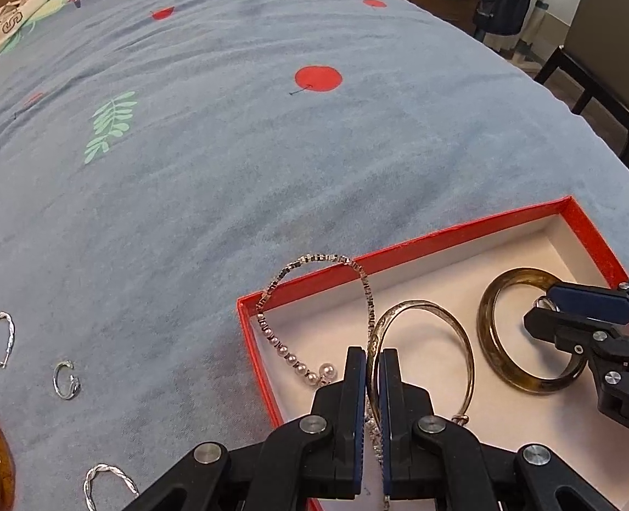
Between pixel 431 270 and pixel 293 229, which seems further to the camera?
pixel 293 229

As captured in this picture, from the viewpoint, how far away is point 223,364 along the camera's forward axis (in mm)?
153

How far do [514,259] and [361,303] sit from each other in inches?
4.02

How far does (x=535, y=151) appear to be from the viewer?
0.774 feet

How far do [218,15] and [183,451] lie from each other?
51.6 cm

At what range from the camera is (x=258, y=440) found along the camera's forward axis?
0.134 m

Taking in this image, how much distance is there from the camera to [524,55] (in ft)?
4.204

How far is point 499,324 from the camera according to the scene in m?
0.162

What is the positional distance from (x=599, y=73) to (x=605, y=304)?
90.6 cm

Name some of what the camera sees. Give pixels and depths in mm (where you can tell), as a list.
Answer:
- blue bed (200, 144): 237 mm
- thin silver bangle (466, 352)
- beaded chain (276, 341)

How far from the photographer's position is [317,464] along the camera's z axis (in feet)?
0.208

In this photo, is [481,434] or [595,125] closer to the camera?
[481,434]

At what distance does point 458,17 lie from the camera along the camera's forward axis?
1.259 metres

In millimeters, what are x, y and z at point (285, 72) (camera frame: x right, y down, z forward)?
(-34, -176, 292)

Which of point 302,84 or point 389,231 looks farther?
point 302,84

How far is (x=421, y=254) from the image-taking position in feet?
0.521

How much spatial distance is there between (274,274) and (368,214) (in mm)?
67

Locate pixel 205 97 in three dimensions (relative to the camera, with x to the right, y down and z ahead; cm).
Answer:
(-10.3, -14.1, 27.2)
